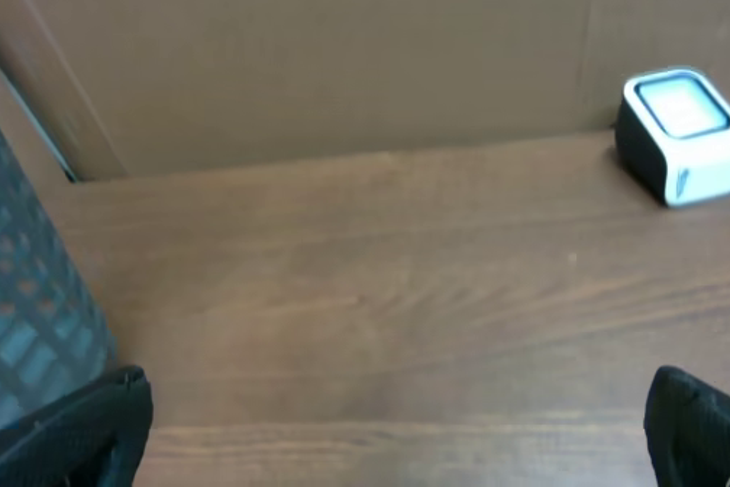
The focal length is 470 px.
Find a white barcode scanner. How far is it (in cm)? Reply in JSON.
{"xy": [684, 136], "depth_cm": 44.6}
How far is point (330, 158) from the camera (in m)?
0.634
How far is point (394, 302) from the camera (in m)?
0.426
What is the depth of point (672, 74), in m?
0.490
